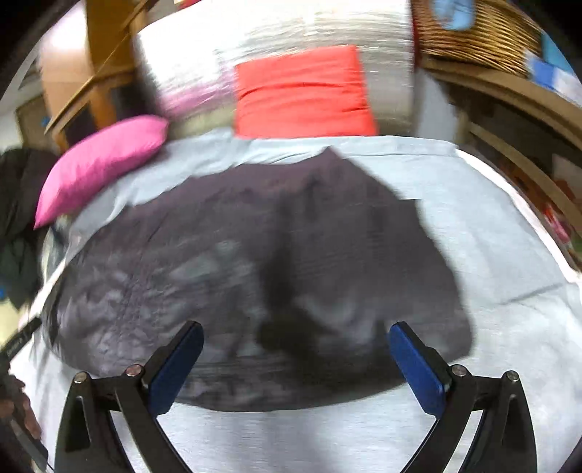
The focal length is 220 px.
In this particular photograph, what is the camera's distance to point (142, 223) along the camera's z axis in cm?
29.2

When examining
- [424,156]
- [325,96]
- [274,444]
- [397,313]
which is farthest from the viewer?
[325,96]

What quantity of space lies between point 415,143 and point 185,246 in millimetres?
479

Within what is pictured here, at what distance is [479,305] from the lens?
157 millimetres

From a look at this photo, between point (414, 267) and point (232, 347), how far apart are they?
16.0 centimetres

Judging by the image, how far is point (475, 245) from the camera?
0.673 feet

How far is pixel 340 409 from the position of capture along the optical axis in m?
0.12

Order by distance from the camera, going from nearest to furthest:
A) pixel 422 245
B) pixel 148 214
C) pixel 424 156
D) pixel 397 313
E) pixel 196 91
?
pixel 397 313 < pixel 422 245 < pixel 148 214 < pixel 424 156 < pixel 196 91

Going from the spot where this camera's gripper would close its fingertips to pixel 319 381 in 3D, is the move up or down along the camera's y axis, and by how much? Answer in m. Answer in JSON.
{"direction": "down", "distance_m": 0.047}

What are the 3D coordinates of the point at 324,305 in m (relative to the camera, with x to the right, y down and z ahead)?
(0.023, 0.038, 0.167)

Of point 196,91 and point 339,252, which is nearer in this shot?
point 339,252

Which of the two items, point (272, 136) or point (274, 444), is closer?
point (274, 444)

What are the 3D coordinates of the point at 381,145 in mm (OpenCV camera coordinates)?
(176, -222, 389)

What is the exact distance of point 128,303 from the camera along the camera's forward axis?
20.1cm

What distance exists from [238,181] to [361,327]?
0.26 metres

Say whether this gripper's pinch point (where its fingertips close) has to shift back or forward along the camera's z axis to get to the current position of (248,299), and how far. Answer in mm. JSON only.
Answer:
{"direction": "forward", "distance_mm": 55}

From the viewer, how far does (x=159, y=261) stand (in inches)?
9.32

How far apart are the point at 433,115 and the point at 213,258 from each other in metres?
0.82

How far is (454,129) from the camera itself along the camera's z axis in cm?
56.2

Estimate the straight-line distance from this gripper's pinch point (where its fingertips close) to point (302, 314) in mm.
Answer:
39

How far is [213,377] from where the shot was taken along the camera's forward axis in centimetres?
14.2

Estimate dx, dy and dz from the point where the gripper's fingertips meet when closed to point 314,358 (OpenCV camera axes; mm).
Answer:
(13, 35, 14)

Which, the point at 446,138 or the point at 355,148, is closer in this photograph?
the point at 355,148

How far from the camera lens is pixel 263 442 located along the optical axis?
10.7 cm

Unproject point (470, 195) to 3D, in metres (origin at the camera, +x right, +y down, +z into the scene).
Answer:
(0.285, -0.097, 0.270)

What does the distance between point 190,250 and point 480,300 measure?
31.5 cm

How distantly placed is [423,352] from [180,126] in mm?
915
